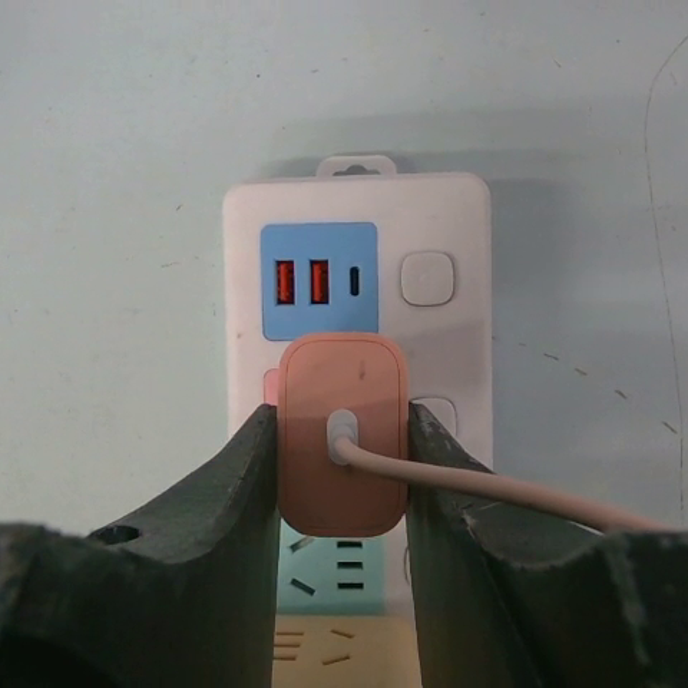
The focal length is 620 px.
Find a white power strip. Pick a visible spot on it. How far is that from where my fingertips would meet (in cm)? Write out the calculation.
Where the fingertips would meet: at (344, 417), depth ≈ 14.9 cm
White power strip: at (326, 225), depth ≈ 17.8 cm
Forward = object depth - fingertip depth = 17.8 - 14.9 = 2.9 cm
Right of the fingertips ≈ -0.5 cm
Down from the fingertips ≈ -5.2 cm
Distance = √(forward² + right² + down²) = √(2.9² + (-0.5)² + (-5.2)²) = 6.0 cm
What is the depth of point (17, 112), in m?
0.213
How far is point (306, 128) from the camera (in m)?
0.208
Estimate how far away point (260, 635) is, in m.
0.093
